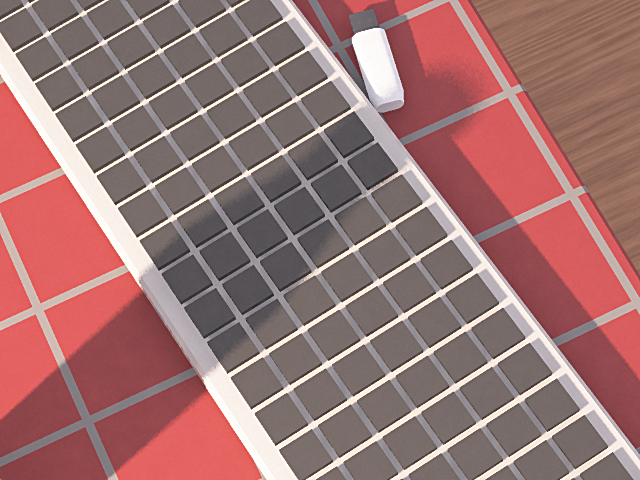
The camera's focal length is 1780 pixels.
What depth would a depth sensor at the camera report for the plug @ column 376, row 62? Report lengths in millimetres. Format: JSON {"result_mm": 805}
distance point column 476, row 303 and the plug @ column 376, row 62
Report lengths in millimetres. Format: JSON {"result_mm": 129}
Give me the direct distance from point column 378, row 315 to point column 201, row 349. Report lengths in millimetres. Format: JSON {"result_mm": 76}
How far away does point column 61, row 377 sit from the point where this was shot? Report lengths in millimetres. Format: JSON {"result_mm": 763}
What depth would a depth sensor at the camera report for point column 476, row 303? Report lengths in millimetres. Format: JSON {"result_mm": 744}
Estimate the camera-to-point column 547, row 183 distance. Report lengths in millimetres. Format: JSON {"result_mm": 784}
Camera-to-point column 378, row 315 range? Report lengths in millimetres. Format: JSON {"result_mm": 745}
